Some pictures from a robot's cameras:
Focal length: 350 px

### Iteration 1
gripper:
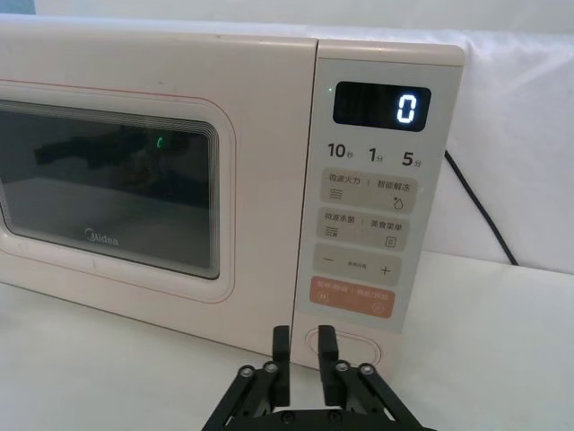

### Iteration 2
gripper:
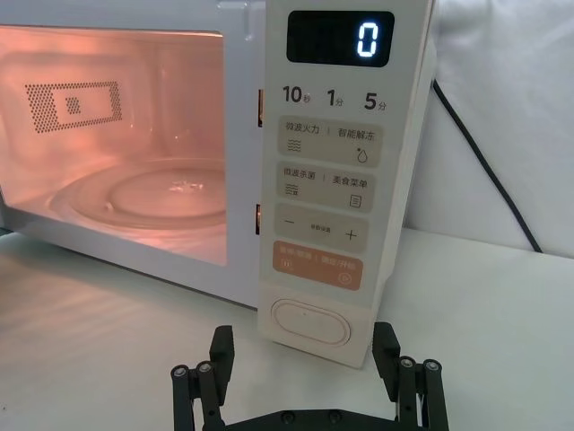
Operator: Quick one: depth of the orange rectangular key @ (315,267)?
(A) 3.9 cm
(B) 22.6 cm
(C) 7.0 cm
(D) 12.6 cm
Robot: (B) 22.6 cm
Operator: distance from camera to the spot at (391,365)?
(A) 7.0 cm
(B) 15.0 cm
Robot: (B) 15.0 cm
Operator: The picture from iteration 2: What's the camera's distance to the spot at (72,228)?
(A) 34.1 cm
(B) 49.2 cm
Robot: (A) 34.1 cm
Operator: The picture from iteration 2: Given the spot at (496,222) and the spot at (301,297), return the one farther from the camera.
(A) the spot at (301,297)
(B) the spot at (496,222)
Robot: (B) the spot at (496,222)
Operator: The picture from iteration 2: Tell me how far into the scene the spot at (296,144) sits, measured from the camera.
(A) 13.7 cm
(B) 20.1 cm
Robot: (B) 20.1 cm
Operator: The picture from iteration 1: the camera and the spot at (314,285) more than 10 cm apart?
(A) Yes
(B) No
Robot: (A) Yes
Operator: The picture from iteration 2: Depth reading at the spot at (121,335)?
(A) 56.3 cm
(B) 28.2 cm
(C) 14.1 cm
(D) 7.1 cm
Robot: (B) 28.2 cm
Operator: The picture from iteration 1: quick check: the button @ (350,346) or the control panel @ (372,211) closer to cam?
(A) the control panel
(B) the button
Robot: (A) the control panel
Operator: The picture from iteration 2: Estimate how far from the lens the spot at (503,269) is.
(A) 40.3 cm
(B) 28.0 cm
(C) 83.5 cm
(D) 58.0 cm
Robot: (A) 40.3 cm
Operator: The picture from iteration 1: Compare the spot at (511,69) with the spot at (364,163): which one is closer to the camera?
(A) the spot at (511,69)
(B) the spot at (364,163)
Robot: (B) the spot at (364,163)
